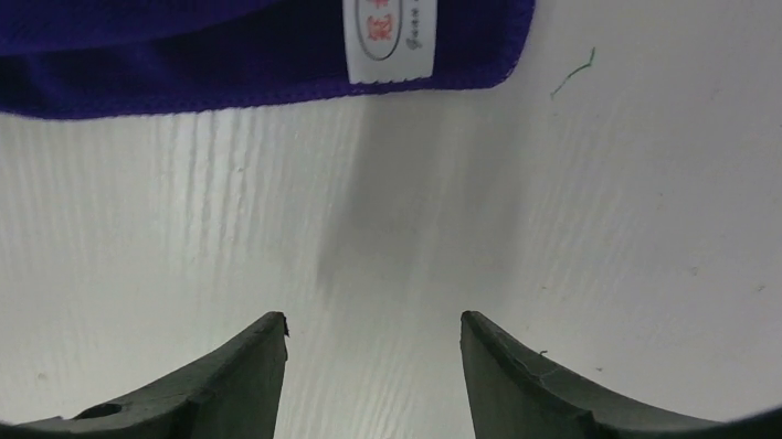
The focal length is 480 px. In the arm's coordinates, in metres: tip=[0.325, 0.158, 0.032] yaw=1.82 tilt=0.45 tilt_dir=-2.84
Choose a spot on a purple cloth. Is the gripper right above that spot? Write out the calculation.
Purple cloth: pixel (55, 60)
Spot straight below the gripper: (373, 282)
Error right in the picture ≈ -0.091 m
Error up in the picture ≈ 0.075 m
Picture right, in the arm's axes = (cos(yaw), sin(yaw)) = (cos(1.82), sin(1.82)) = (-0.247, 0.969)
Picture up, in the arm's axes = (-sin(yaw), cos(yaw)) = (-0.969, -0.247)
Move = error right × picture right + error up × picture up = -0.091 × (-0.247, 0.969) + 0.075 × (-0.969, -0.247) = (-0.050, -0.107) m
Target = tip + move = (0.325, 0.158) + (-0.050, -0.107) = (0.275, 0.051) m
Length of the move = √((-0.050)² + (-0.107)²) = 0.118 m
Lined up (within 0.02 m)? 0.118 ≥ 0.02, so no
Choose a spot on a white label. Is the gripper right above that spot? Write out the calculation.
White label: pixel (390, 27)
Spot straight below the gripper: (373, 282)
Error right in the picture ≈ 0.005 m
Error up in the picture ≈ 0.083 m
Picture right, in the arm's axes = (cos(yaw), sin(yaw)) = (cos(1.82), sin(1.82)) = (-0.247, 0.969)
Picture up, in the arm's axes = (-sin(yaw), cos(yaw)) = (-0.969, -0.247)
Move = error right × picture right + error up × picture up = 0.005 × (-0.247, 0.969) + 0.083 × (-0.969, -0.247) = (-0.082, -0.016) m
Target = tip + move = (0.325, 0.158) + (-0.082, -0.016) = (0.243, 0.142) m
Length of the move = √((-0.082)² + (-0.016)²) = 0.084 m
Lined up (within 0.02 m)? 0.084 ≥ 0.02, so no
